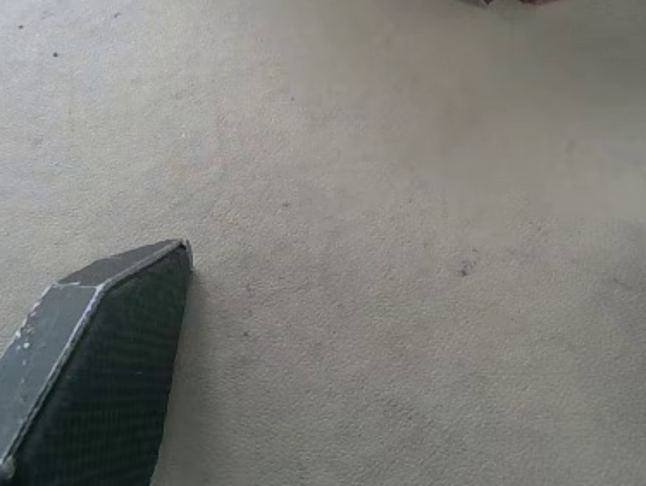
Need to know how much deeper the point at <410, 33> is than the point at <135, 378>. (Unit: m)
Approximately 0.048 meters.
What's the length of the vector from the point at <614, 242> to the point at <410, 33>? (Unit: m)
Approximately 0.055 meters.
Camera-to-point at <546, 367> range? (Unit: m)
Approximately 0.095 meters.
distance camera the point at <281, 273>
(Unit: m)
Approximately 0.108 meters.
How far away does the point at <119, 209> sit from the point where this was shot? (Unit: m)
Approximately 0.116 meters.
